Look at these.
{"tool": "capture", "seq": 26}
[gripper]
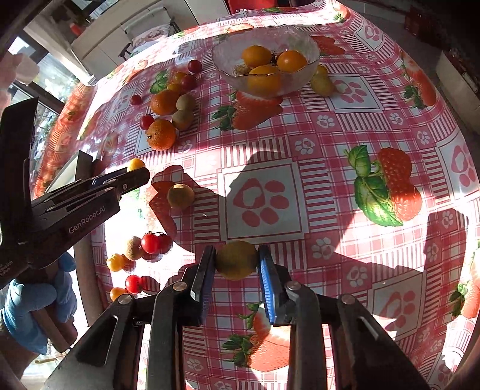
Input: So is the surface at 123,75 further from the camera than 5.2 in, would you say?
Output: Yes.
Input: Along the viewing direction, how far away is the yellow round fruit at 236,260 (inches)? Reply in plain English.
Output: Depth: 4.3 in.
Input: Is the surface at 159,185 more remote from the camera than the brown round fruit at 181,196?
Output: Yes.
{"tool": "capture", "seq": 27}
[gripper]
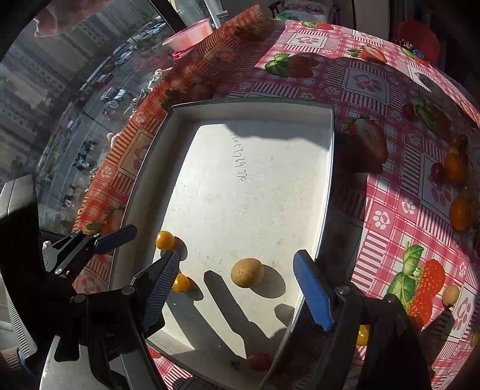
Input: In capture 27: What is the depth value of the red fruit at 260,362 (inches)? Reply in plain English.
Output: Its depth is about 4.7 in.
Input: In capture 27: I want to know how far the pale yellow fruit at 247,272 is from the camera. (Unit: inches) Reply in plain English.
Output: Approximately 5.5 in.
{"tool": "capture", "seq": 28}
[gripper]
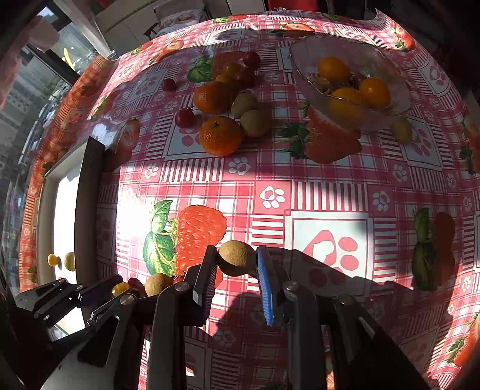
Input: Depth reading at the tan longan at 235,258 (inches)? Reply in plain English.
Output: That's 4.3 in.
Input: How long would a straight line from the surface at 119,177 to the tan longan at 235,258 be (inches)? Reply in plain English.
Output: About 7.2 in.
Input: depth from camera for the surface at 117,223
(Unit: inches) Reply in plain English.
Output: That's 7.1 in.
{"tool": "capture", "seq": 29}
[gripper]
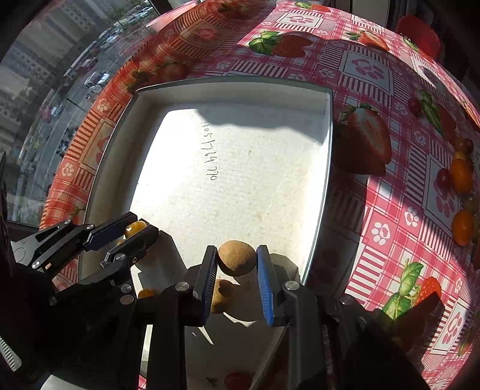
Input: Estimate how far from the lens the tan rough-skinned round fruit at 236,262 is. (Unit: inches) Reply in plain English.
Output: About 4.2 in from the camera.
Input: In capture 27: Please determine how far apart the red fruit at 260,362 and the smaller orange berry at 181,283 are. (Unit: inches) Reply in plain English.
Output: roughly 4.3 in
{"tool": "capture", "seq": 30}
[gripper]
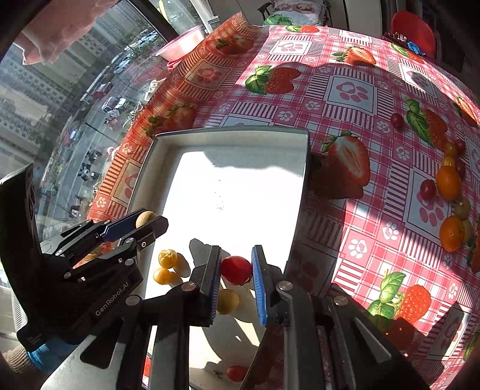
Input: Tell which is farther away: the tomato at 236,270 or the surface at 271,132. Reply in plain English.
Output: The surface at 271,132 lies farther out.
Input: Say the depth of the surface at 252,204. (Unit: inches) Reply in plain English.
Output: About 7.4 in.
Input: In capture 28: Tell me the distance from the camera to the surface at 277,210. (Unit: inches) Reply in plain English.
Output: I'd estimate 5.6 in.
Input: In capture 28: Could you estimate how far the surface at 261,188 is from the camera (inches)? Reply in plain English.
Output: About 5.9 in from the camera.
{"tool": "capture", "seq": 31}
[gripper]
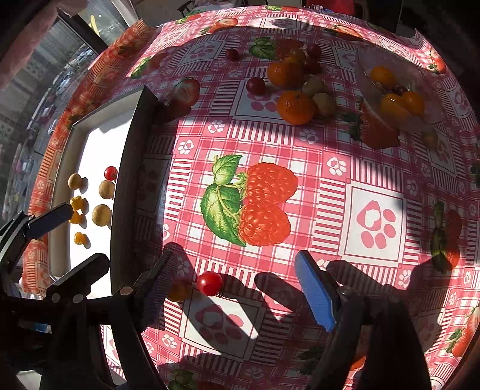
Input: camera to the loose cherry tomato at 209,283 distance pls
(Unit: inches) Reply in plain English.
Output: About 5.5 in.
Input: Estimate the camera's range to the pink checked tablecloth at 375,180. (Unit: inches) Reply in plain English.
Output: Looks like 5.5 in.
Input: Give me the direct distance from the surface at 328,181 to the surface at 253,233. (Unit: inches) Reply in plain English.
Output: roughly 3.2 in
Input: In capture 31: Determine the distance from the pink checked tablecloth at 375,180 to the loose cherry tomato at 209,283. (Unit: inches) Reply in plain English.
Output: That's roughly 7.0 in.
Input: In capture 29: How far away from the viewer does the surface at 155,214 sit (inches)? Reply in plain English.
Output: Estimated at 6.4 in.
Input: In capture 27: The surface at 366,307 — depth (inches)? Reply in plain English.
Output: Roughly 2.4 in from the viewpoint.
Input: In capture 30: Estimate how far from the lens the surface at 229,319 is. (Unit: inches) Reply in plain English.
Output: Its depth is about 6.5 in.
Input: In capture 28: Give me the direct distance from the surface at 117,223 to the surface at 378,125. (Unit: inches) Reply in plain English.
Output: Around 10.9 in.
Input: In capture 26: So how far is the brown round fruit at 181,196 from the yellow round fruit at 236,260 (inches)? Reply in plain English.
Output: About 3.2 in apart.
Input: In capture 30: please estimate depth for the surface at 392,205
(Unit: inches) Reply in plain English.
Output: Roughly 5.3 in.
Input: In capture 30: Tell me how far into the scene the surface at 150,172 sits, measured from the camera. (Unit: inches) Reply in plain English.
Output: Around 9.6 in.
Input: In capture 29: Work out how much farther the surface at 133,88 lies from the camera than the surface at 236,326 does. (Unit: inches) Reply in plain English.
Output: Depth difference is 2.4 in.
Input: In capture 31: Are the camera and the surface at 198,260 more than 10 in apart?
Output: No.
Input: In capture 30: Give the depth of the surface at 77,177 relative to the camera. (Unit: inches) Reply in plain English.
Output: The depth is 77.1 in.
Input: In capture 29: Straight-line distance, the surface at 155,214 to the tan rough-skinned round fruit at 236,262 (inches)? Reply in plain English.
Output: Roughly 3.8 in.
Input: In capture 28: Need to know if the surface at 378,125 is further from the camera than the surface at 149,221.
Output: No.
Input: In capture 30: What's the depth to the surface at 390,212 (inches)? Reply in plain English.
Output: Around 5.3 in.
